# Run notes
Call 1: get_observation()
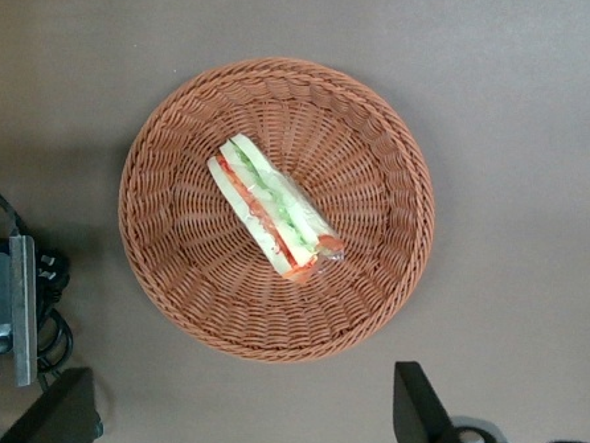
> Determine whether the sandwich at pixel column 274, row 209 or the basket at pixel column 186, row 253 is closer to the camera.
the sandwich
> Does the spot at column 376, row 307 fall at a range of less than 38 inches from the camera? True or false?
true
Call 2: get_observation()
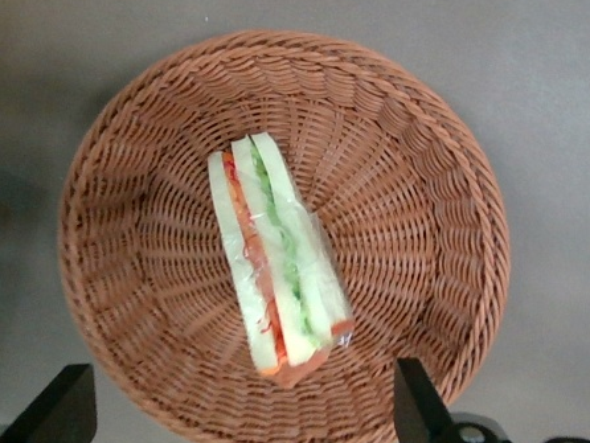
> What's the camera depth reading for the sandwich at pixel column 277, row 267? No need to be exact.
11 inches
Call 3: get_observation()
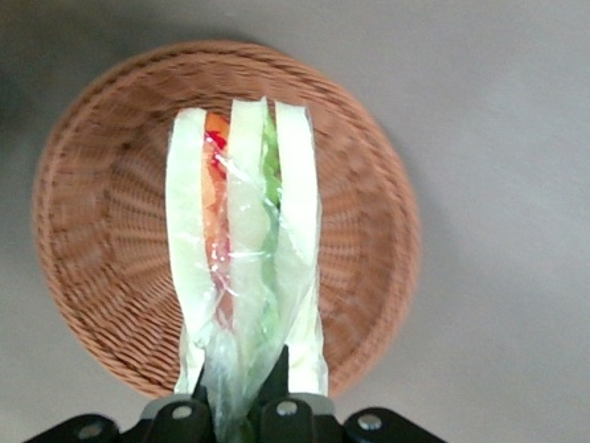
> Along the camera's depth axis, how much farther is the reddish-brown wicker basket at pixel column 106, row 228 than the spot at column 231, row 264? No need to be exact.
12 inches
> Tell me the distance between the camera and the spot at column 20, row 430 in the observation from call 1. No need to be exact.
5 inches
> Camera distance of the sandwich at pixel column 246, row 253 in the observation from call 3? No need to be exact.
5 inches
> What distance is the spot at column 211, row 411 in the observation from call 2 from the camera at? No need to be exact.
15 inches
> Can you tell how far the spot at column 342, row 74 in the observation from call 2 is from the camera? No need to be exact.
12 inches
